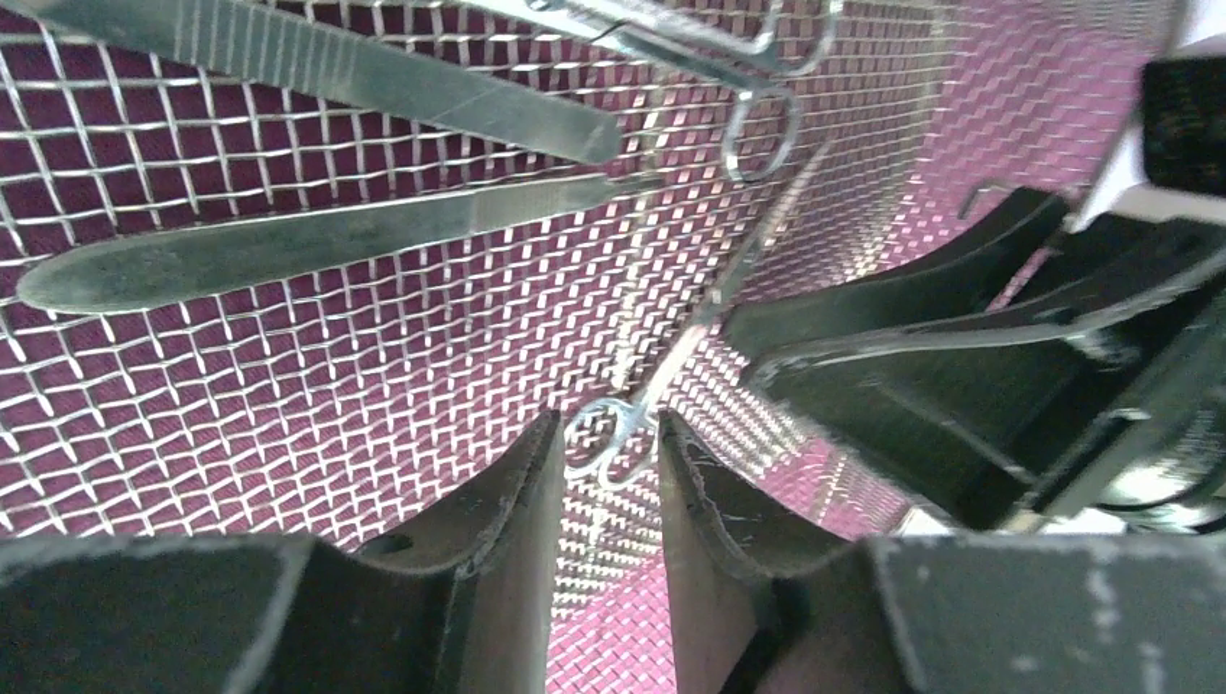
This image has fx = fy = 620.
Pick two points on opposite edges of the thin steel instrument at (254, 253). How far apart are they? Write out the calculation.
True span ≈ 12.4 cm
Endpoints: (16, 293), (656, 186)
Span in pixels = √((656 − 16)² + (293 − 186)²) = 649 px
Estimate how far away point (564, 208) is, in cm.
14.3
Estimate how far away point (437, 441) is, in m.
0.153
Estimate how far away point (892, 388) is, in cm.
17.1
